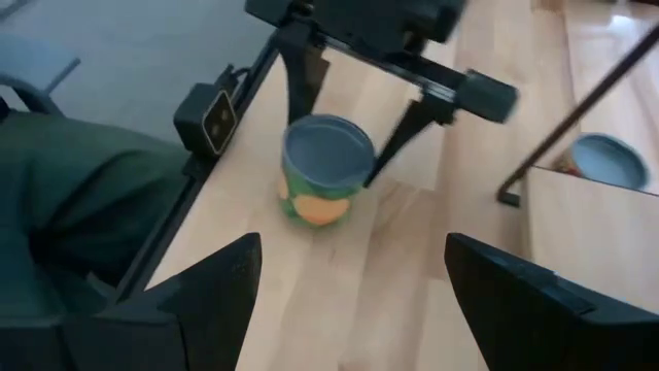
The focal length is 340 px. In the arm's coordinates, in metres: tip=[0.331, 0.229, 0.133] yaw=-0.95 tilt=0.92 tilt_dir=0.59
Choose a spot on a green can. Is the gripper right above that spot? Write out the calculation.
Green can: pixel (327, 154)
Going straight down, the gripper lands at: (333, 326)
Gap right in the image ≈ -0.007 m
Gap up in the image ≈ 0.098 m
Image right, in the arm's axes = (cos(yaw), sin(yaw)) = (cos(-0.95), sin(-0.95)) = (0.582, -0.813)
Image up, in the arm's axes = (-sin(yaw), cos(yaw)) = (0.813, 0.582)
Move = gap right × image right + gap up × image up = -0.007 × (0.582, -0.813) + 0.098 × (0.813, 0.582) = (0.076, 0.063) m
Goal = tip + move = (0.331, 0.229) + (0.076, 0.063) = (0.407, 0.292) m
Length of the move = √(0.076² + 0.063²) = 0.099 m
Lined up (within 0.02 m)? 0.099 ≥ 0.02, so no
